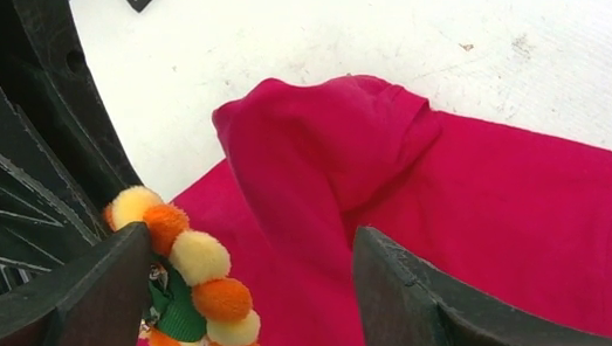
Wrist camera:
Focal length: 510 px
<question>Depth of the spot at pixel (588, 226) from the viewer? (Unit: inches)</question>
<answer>13 in</answer>
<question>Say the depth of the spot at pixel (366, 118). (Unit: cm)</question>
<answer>34 cm</answer>
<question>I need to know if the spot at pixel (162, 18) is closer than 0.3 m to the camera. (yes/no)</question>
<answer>no</answer>
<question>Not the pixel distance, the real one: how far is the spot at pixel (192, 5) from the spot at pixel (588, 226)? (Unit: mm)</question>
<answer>415 mm</answer>
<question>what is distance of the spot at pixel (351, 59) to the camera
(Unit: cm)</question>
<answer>44 cm</answer>
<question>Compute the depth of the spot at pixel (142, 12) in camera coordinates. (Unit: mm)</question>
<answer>558 mm</answer>
